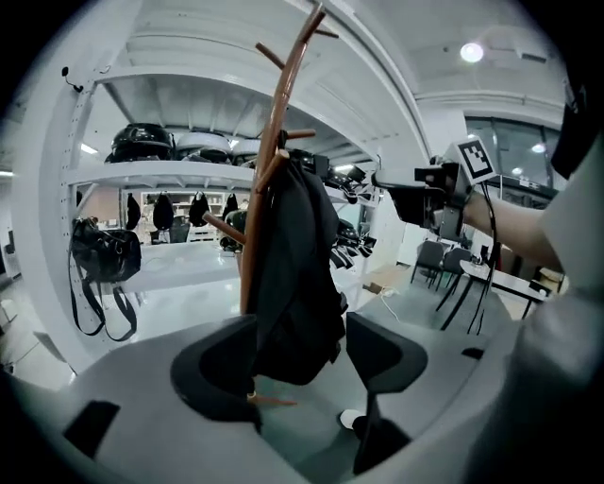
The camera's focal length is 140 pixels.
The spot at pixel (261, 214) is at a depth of 10.3 inches.
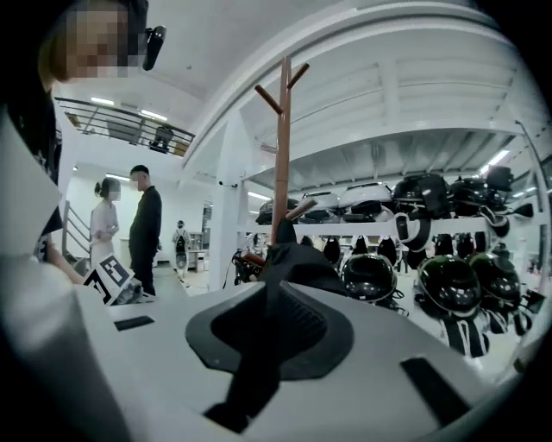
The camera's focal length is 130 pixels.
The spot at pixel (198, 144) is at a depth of 84.4 inches.
